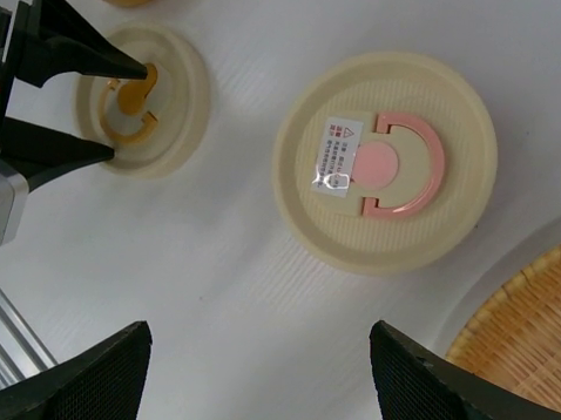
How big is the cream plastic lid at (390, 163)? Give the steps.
True size ~ 11.1 cm
Edge pixels: (274, 163), (497, 163)
Size in the image = 497 - 274 = 223 px
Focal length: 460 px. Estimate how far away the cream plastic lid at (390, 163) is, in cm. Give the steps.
Depth = focal length * true size / size in the image = 460 * 11.1 / 223 = 22.9 cm
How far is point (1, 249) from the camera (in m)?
0.436
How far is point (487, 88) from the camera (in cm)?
27.2
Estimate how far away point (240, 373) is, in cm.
35.3
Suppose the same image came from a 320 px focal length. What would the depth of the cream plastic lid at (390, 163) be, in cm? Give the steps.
Depth = focal length * true size / size in the image = 320 * 11.1 / 223 = 15.9 cm
